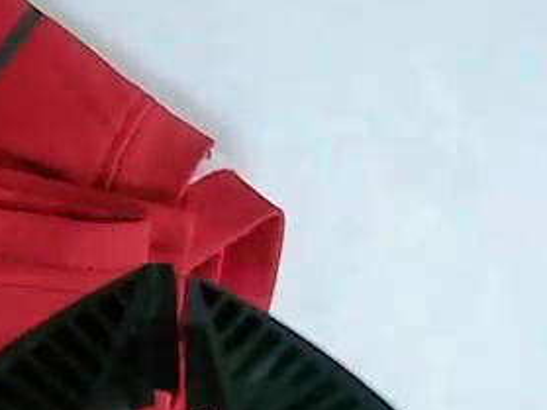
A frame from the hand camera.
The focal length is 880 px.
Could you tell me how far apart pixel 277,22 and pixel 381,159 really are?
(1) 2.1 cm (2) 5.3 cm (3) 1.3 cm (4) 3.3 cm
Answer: 2
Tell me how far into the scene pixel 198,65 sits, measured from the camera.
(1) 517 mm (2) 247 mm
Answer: 2
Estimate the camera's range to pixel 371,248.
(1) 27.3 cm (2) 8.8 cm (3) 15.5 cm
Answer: 1
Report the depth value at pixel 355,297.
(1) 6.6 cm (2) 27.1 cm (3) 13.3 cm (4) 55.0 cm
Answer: 2
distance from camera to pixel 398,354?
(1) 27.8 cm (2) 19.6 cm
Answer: 1
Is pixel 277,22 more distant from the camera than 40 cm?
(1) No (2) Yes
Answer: 1
